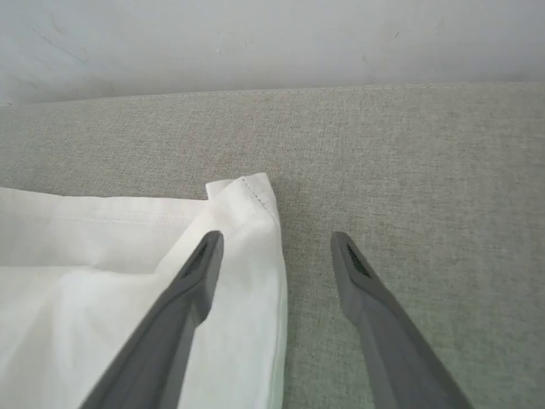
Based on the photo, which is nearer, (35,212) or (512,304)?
(512,304)

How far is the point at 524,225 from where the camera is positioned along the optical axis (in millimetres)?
127

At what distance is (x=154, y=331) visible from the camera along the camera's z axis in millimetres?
69

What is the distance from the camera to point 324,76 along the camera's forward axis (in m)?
0.312

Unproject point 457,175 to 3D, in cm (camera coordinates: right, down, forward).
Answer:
(9.8, -1.5, 14.4)

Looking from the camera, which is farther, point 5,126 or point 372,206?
point 5,126

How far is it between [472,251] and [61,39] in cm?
42.8

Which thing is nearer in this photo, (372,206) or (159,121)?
(372,206)

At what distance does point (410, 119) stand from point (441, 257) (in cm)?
8.4

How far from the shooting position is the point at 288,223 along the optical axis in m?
0.157

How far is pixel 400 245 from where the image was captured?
13.8 cm

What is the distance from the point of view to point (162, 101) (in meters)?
0.231

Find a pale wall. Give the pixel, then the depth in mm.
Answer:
[280,39], 270 mm

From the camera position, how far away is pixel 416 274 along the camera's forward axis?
13.1cm

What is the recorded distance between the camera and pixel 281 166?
0.174 meters

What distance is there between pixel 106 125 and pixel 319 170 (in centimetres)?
18.8

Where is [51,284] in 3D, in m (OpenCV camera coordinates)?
(-0.135, 0.049, 0.169)

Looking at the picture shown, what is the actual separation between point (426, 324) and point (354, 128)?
114 mm
